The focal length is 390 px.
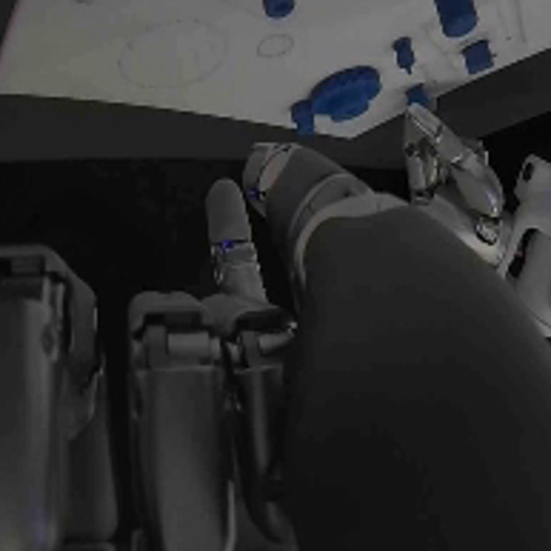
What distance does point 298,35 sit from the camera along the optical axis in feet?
0.720

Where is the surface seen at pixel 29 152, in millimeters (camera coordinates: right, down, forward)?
(-192, -73, 260)

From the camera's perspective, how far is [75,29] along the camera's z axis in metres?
0.157

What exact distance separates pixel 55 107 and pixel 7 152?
0.064 meters

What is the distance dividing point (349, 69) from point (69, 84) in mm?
202

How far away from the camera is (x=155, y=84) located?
228mm

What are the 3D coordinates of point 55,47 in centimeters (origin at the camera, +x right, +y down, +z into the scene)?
(-11.1, -8.8, 16.2)

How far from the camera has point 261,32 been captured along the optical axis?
8.11 inches

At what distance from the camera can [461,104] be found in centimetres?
44.8

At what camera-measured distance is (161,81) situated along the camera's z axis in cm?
22.8

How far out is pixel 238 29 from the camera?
0.197m

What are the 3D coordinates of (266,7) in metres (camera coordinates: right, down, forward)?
(-0.005, -0.087, 0.140)

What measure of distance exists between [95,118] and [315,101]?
17.1cm

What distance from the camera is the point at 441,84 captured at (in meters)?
0.354

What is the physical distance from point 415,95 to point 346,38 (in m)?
0.146

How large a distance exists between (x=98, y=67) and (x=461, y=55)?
0.878 ft

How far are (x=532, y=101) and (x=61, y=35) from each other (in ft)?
2.090

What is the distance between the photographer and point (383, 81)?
31.7 cm
